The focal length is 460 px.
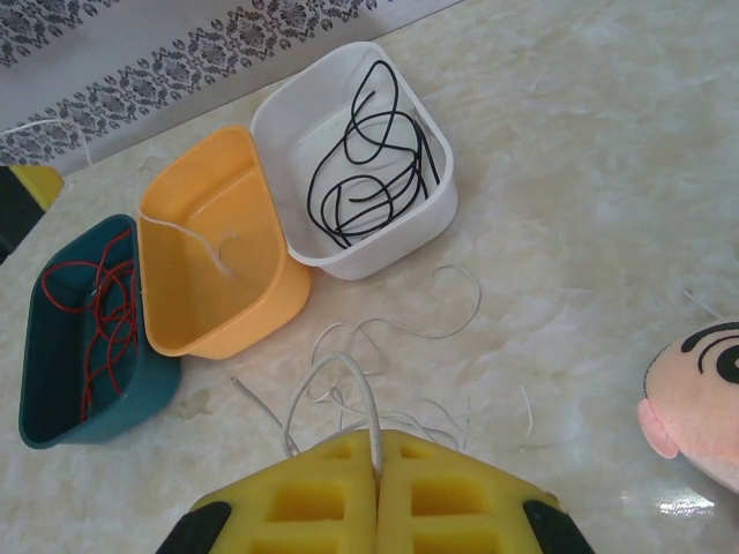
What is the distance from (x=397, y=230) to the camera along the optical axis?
360 mm

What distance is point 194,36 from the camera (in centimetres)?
55.3

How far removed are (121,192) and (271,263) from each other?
13.51 inches

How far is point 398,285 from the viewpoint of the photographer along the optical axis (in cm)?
40.8

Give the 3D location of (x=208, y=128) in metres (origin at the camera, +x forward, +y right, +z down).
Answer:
(0.635, -0.227, -0.215)

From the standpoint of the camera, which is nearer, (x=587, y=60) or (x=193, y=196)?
(x=587, y=60)

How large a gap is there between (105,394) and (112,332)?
7.6cm

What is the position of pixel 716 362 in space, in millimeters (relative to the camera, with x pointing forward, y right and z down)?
(219, 169, 40)

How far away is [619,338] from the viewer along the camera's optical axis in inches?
12.48

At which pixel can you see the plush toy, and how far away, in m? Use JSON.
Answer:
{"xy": [698, 392], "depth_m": 0.220}

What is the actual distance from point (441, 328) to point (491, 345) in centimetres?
4.3

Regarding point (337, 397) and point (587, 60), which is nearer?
point (337, 397)

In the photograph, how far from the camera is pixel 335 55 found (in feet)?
1.566

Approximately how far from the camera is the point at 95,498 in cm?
45.2

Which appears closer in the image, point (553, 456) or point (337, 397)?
point (553, 456)

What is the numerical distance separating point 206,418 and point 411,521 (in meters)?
0.422

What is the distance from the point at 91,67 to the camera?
1.918 feet

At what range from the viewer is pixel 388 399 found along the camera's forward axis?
367 mm
